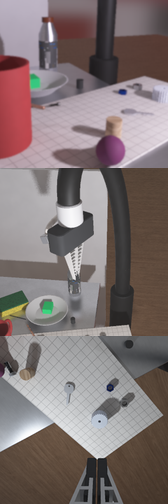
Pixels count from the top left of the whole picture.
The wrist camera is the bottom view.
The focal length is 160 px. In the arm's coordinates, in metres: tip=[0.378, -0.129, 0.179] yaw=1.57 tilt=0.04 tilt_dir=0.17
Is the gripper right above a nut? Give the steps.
Nut: at (111, 389)
Where the gripper would land: (97, 381)
Gap right in the picture: about 0.033 m
Gap up in the picture: about -0.018 m
Picture right, in the arm's axes = (cos(yaw), sin(yaw)) = (cos(1.57), sin(1.57)) = (0.001, 1.000)
Picture up, in the arm's axes = (-sin(yaw), cos(yaw)) = (-1.000, 0.001)
Move = gap right * picture right + gap up * picture up = 0.033 * (0.001, 1.000) + (-0.018) * (-1.000, 0.001) = (0.018, 0.033) m
Goal = tip + move = (0.378, -0.129) + (0.018, 0.033) = (0.396, -0.096) m
Length of the move = sqrt(0.018^2 + 0.033^2) = 0.038 m
Lined up (within 0.02 m)? 0.038 >= 0.02, so no
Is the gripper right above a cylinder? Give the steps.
Cylinder: at (27, 374)
Where the gripper would land: (97, 381)
Gap right in the picture: about -0.147 m
Gap up in the picture: about 0.020 m
Picture right, in the arm's axes = (cos(yaw), sin(yaw)) = (cos(1.57), sin(1.57)) = (0.001, 1.000)
Picture up, in the arm's axes = (-sin(yaw), cos(yaw)) = (-1.000, 0.001)
Move = gap right * picture right + gap up * picture up = -0.147 * (0.001, 1.000) + 0.020 * (-1.000, 0.001) = (-0.020, -0.147) m
Goal = tip + move = (0.378, -0.129) + (-0.020, -0.147) = (0.358, -0.276) m
Length of the move = sqrt((-0.020)^2 + (-0.147)^2) = 0.148 m
Lined up (within 0.02 m)? 0.148 >= 0.02, so no
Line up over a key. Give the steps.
Key: at (68, 391)
Where the gripper would land: (97, 381)
Gap right in the picture: about -0.068 m
Gap up in the picture: about -0.025 m
Picture right, in the arm's axes = (cos(yaw), sin(yaw)) = (cos(1.57), sin(1.57)) = (0.001, 1.000)
Picture up, in the arm's axes = (-sin(yaw), cos(yaw)) = (-1.000, 0.001)
Move = gap right * picture right + gap up * picture up = -0.068 * (0.001, 1.000) + (-0.025) * (-1.000, 0.001) = (0.025, -0.068) m
Goal = tip + move = (0.378, -0.129) + (0.025, -0.068) = (0.403, -0.197) m
Length of the move = sqrt(0.025^2 + (-0.068)^2) = 0.072 m
Lined up already (within 0.02 m)? 0.072 >= 0.02, so no
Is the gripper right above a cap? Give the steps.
Cap: at (128, 344)
Where the gripper would land: (97, 381)
Gap right in the picture: about 0.063 m
Gap up in the picture: about 0.079 m
Picture right, in the arm's axes = (cos(yaw), sin(yaw)) = (cos(1.57), sin(1.57)) = (0.001, 1.000)
Picture up, in the arm's axes = (-sin(yaw), cos(yaw)) = (-1.000, 0.001)
Move = gap right * picture right + gap up * picture up = 0.063 * (0.001, 1.000) + 0.079 * (-1.000, 0.001) = (-0.079, 0.063) m
Goal = tip + move = (0.378, -0.129) + (-0.079, 0.063) = (0.299, -0.066) m
Length of the move = sqrt((-0.079)^2 + 0.063^2) = 0.101 m
Lined up (within 0.02 m)? 0.101 >= 0.02, so no
